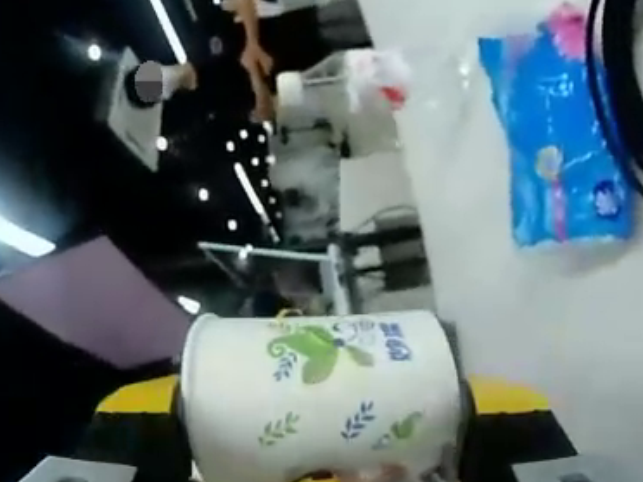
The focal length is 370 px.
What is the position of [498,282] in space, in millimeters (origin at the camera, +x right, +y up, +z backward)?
(160, -39, -305)

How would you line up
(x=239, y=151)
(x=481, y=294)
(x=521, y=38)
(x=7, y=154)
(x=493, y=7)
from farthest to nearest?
(x=239, y=151)
(x=7, y=154)
(x=481, y=294)
(x=493, y=7)
(x=521, y=38)

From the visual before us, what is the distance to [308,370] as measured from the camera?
99 mm

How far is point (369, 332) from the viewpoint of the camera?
0.111 metres

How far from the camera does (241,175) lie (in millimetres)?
5219

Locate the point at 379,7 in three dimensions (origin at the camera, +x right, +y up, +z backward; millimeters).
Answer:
(104, 414, -552)

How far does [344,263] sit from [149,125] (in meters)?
3.289

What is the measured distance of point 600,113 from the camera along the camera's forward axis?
0.130m

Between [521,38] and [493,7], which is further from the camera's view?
[493,7]

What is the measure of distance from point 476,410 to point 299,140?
5250 millimetres

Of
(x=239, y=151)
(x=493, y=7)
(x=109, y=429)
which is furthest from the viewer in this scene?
(x=239, y=151)

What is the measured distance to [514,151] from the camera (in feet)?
0.611

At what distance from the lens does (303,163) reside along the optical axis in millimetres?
5136

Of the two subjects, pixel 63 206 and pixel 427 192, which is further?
pixel 63 206

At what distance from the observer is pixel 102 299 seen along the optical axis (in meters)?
0.662

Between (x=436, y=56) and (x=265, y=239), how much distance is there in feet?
17.044

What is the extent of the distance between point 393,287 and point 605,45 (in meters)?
1.734

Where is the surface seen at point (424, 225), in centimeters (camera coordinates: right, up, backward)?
(15.4, 2.3, -53.4)

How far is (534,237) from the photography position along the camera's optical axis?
6.74 inches

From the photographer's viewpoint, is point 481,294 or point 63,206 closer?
point 481,294

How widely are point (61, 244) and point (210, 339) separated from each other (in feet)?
1.896

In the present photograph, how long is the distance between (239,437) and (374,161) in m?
2.064

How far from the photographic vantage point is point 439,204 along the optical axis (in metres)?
0.449
